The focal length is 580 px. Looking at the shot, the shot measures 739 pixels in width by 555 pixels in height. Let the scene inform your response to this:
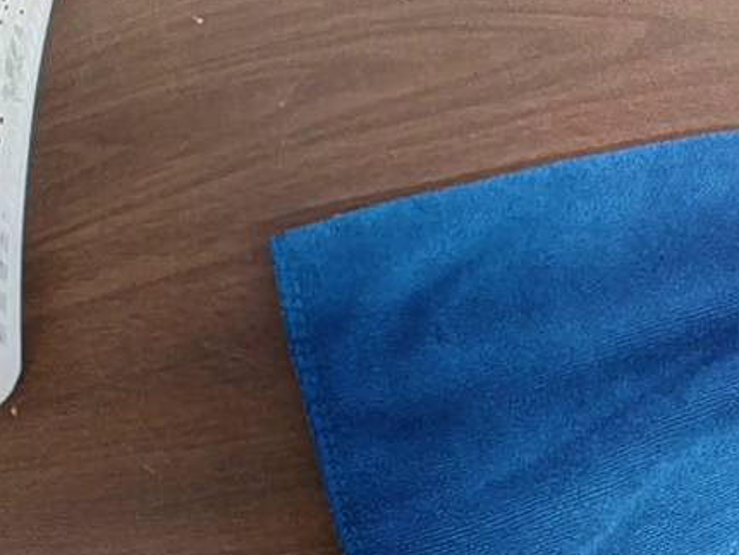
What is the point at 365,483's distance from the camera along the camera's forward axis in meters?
0.15

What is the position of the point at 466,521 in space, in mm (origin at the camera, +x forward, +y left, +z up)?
(142, -25, -64)

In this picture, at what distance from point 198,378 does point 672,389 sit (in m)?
0.14

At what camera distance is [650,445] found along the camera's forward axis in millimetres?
142

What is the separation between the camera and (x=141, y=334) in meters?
0.17

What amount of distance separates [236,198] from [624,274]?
0.12 meters

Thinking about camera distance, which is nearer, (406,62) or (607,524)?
(607,524)

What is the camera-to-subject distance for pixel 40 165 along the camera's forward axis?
0.20 meters

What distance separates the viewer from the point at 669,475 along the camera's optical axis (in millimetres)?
138

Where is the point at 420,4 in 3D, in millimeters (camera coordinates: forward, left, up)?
(203, -18, 104)

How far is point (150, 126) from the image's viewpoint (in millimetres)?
199

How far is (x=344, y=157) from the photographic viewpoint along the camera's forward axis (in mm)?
185

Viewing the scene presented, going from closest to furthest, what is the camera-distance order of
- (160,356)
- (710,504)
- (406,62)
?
1. (710,504)
2. (160,356)
3. (406,62)

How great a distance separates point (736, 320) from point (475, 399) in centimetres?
8.3

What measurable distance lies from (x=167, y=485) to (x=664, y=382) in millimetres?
148

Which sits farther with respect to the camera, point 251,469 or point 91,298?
point 91,298

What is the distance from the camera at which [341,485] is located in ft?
0.48

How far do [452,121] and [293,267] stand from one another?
0.07m

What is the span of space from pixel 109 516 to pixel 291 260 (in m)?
0.10

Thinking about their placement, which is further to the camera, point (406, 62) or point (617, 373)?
point (406, 62)

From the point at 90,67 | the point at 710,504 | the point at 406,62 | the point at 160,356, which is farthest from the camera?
the point at 90,67

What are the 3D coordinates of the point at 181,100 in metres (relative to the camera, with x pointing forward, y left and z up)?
(0.201, 0.070, 0.066)

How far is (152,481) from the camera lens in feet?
0.52
